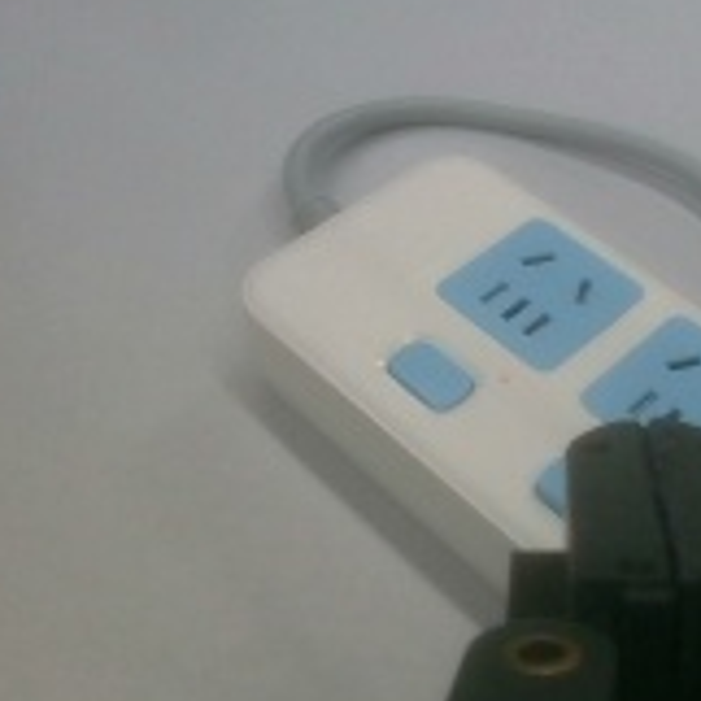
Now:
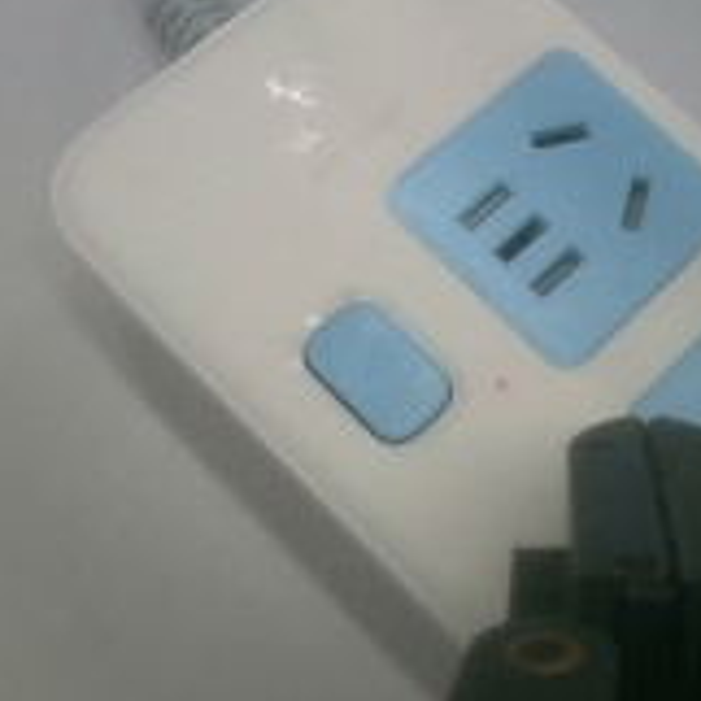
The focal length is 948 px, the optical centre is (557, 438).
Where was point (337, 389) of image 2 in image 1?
[407, 384]
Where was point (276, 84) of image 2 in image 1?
[372, 237]
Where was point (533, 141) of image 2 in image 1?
[522, 262]
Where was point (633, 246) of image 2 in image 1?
[582, 312]
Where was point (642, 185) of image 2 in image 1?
[587, 282]
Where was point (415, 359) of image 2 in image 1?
[453, 368]
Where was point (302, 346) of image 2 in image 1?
[387, 363]
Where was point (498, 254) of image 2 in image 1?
[502, 317]
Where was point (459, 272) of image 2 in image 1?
[480, 325]
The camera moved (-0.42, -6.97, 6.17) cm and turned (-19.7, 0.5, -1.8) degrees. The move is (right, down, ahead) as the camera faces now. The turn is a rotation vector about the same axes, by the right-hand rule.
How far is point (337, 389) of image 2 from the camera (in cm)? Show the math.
Match in image 1: (407, 384)
Lens distortion: small
With the camera's turn undone = (407, 384) rotated by (19.7, -0.5, 1.8) degrees = (393, 31)
Parallax in y = 31 - 389 = -358 px
Pixels from centre = 31 - 438 = -407 px
Depth = (focal length * move down - pixels from centre * move ahead) / parallax = (948 * (-6.97) - (-407) * 6.17) / (-358) = (-6607.56 - (-2511.19)) / (-358) = -4096.37 / (-358) = 11.4 cm
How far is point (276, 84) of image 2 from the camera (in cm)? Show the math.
Match in image 1: (372, 237)
Lens distortion: small
With the camera's turn undone = (372, 237) rotated by (19.7, -0.5, 1.8) degrees = (348, -155)
Parallax in y = -155 - 84 = -239 px
Pixels from centre = -155 - 438 = -593 px
Depth = (focal length * move down - pixels from centre * move ahead) / parallax = (948 * (-6.97) - (-593) * 6.17) / (-239) = (-6607.56 - (-3658.81)) / (-239) = -2948.75 / (-239) = 12.3 cm
